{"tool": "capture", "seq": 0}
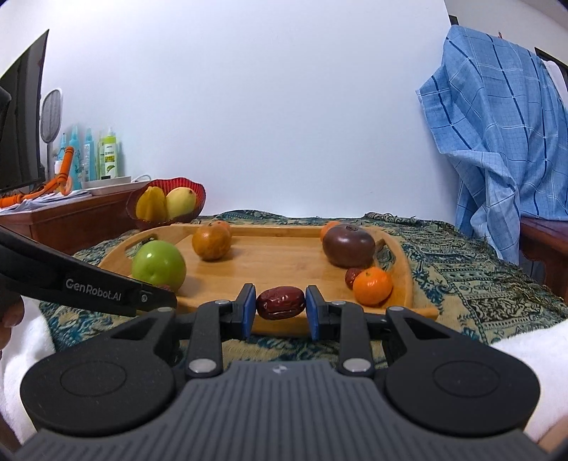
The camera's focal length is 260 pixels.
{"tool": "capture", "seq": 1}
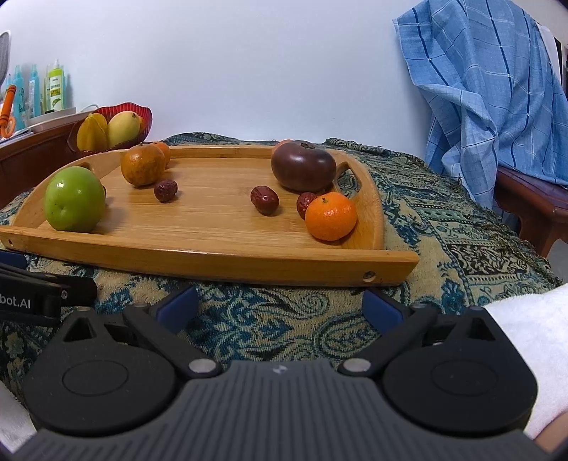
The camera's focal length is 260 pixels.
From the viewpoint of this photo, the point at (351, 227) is 178 mm away.
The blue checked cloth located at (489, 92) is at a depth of 449 mm.
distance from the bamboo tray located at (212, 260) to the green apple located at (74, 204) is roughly 121 mm
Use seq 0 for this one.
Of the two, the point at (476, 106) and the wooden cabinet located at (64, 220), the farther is the point at (476, 106).
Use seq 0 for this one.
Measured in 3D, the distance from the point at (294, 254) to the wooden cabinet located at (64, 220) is 509 mm.
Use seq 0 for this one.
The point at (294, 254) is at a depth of 362 mm.
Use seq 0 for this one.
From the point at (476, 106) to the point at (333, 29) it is 488 mm.
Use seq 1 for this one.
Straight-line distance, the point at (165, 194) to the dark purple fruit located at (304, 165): 133 mm.
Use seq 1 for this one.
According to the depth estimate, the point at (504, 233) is 244 mm from the camera.
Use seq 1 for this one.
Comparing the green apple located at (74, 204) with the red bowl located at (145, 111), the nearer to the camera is the green apple.
